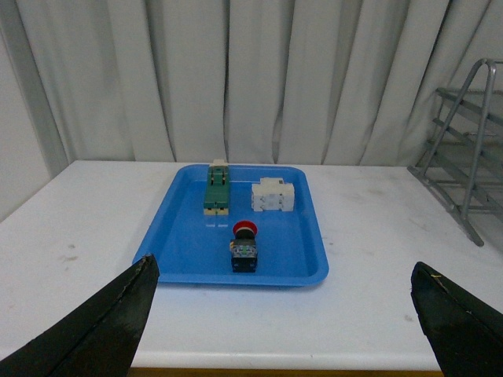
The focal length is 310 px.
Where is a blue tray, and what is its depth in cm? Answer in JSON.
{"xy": [187, 241], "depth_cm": 51.7}
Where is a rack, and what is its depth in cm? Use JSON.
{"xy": [477, 107], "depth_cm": 54.0}
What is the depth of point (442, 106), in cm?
64.7
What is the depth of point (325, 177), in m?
0.717
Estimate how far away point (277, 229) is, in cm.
54.6
